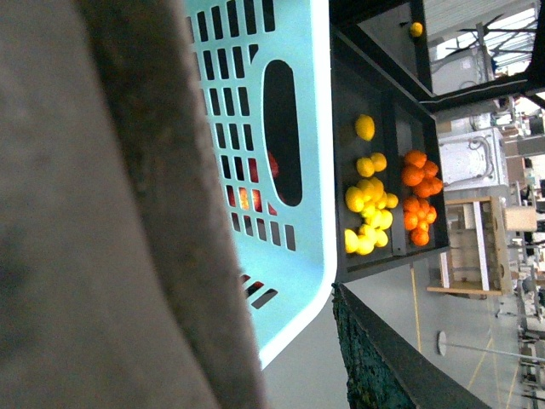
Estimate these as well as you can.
Of the blurred grey-brown mass at pixel <94, 221> and point <226, 94>, the lower depth value goes to the blurred grey-brown mass at pixel <94, 221>.
Of point <278, 230> and point <60, 48>, the lower depth value goes to point <60, 48>.
Of point <358, 373> and point <221, 74>, the lower depth value goes to point <358, 373>.
Of point <112, 293> and point <276, 250>, the lower depth value goes to point <112, 293>.
The distance separating point <226, 94> and the blurred grey-brown mass at pixel <94, 221> is roughly 22.9 centimetres.
The direct distance between point <278, 230> and point <358, 373> works out to 20.1 centimetres.
The real-world distance between point <276, 250> and point <221, 74> is approximately 14.7 centimetres.
